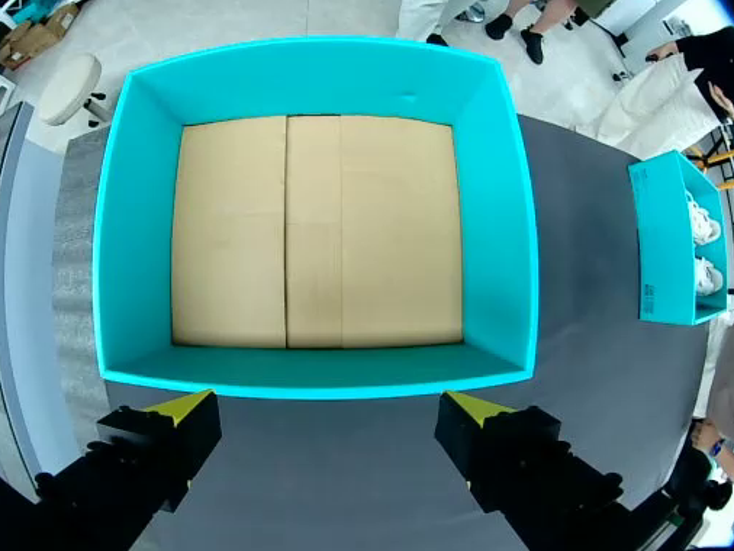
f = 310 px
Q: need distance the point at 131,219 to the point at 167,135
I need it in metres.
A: 0.127 metres.
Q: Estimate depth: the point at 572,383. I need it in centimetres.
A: 39.0 centimetres.
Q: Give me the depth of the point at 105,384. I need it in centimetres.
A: 30.0 centimetres.
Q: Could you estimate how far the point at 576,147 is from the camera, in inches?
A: 15.8 inches.
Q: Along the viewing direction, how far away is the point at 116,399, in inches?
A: 11.9 inches.
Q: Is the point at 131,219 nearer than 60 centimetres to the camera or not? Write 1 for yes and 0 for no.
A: 1
